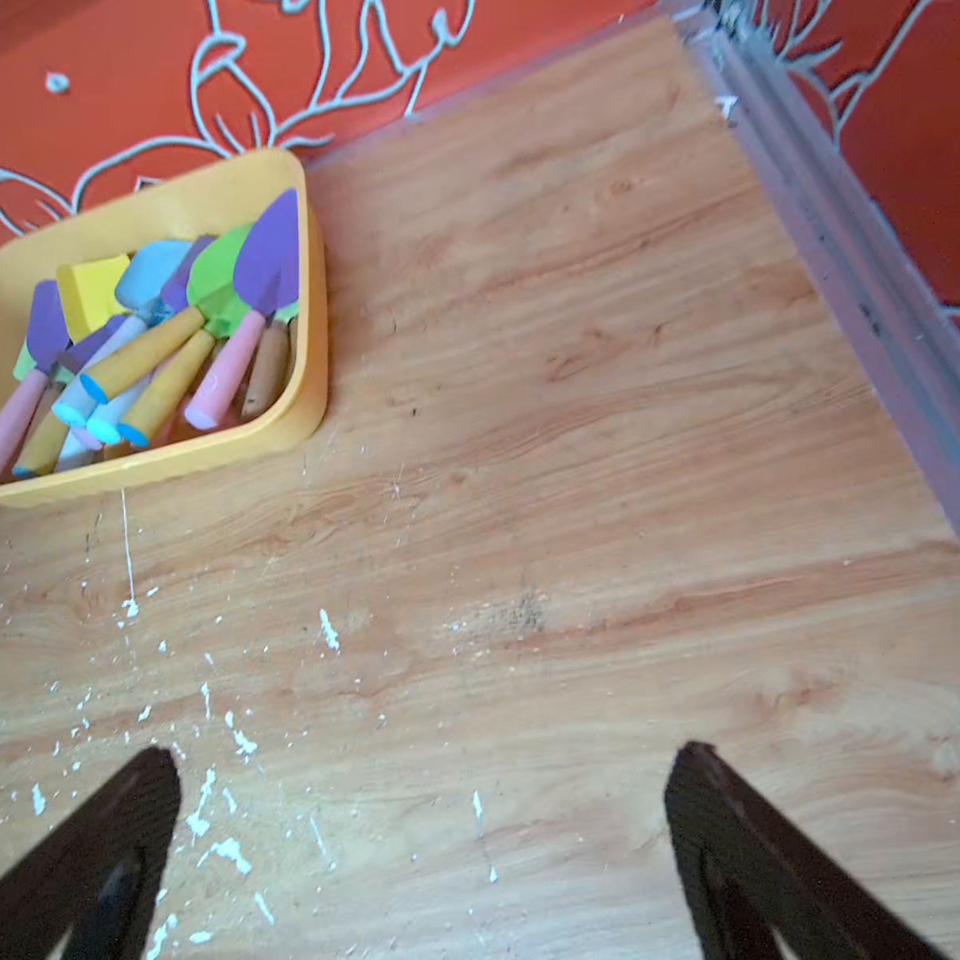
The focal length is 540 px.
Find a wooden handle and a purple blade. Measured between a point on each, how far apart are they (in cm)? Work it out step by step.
Wooden handle: pixel (123, 368), depth ≈ 39.9 cm
Purple blade: pixel (267, 258), depth ≈ 46.1 cm
Offset across the image ≈ 13.3 cm
Depth offset = 46.1 - 39.9 = 6.2 cm
Straight-line distance = √(offset across the image² + depth offset²) = √(13.3² + 6.2²) = 14.7 cm
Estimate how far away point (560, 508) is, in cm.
36.1
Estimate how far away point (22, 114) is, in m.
0.502
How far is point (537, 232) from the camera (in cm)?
43.5
